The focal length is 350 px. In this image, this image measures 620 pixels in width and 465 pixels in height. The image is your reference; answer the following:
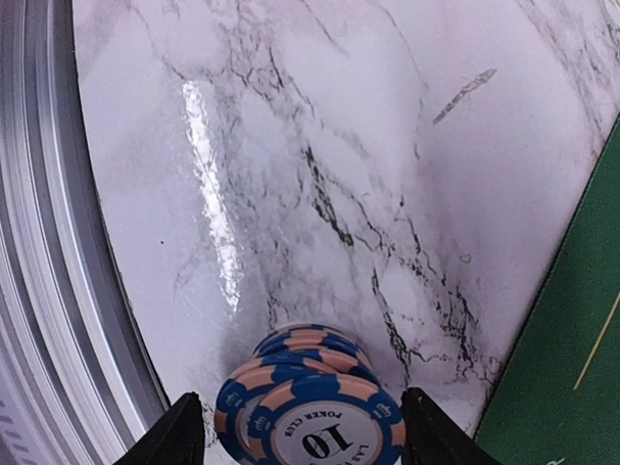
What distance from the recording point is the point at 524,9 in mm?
86

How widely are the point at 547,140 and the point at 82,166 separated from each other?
0.510 feet

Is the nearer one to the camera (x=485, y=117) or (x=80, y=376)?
(x=485, y=117)

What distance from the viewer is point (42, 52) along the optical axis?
0.099 m

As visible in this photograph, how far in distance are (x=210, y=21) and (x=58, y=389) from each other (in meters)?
0.160

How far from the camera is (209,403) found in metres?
0.110

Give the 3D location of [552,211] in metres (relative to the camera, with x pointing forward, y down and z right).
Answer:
(0.095, -0.007, 0.078)

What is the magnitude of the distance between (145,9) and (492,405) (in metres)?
0.182

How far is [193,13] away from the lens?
0.094 meters

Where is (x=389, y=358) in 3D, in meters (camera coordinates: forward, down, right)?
(0.104, 0.039, 0.025)

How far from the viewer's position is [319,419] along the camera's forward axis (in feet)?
0.245

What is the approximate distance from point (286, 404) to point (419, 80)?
9.3cm

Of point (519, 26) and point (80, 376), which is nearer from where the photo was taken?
point (519, 26)

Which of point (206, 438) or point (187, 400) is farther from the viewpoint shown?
point (206, 438)

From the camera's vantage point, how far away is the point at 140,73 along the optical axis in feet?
0.319

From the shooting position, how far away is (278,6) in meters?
0.092

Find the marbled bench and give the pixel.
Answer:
(287, 144)

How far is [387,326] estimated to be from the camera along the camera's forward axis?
0.102 m
